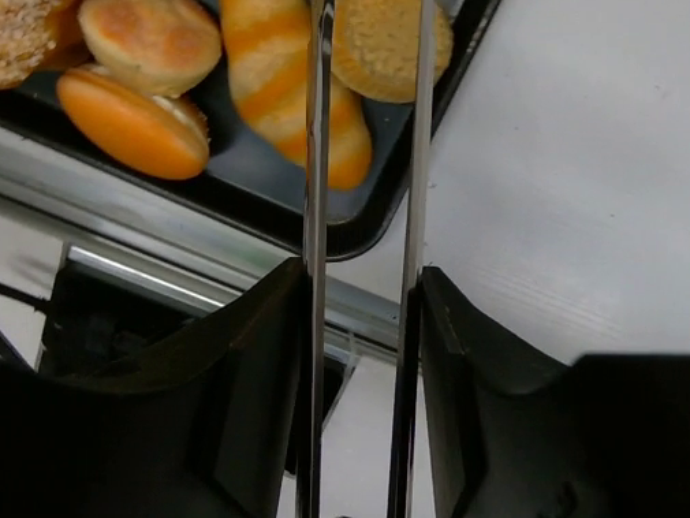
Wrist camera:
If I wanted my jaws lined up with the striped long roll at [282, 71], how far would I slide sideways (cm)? It comes to 4.6 cm to the left.
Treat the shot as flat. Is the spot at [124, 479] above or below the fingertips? The spot at [124, 479] appears below the fingertips in the shot.
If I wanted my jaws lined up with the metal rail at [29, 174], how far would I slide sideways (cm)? It comes to 22.0 cm to the left.
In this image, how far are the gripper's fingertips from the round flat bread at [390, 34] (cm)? 15.0 cm from the fingertips.
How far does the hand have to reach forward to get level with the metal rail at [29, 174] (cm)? Approx. 15.0 cm.
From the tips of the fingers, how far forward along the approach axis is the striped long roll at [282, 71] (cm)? About 14.4 cm along the axis.
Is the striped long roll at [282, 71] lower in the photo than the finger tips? No.
